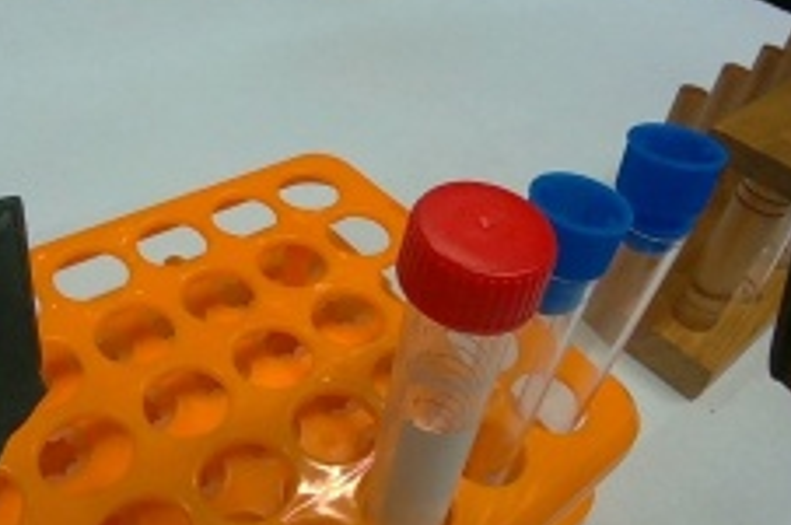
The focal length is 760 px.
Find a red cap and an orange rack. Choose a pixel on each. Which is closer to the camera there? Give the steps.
Red cap: pixel (477, 250), depth ≈ 10.0 cm
Orange rack: pixel (166, 505), depth ≈ 14.4 cm
Depths: 10.0 < 14.4
Closer to the camera: red cap
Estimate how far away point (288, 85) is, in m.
0.36
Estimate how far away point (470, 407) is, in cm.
11.6
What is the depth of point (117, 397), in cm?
15.9
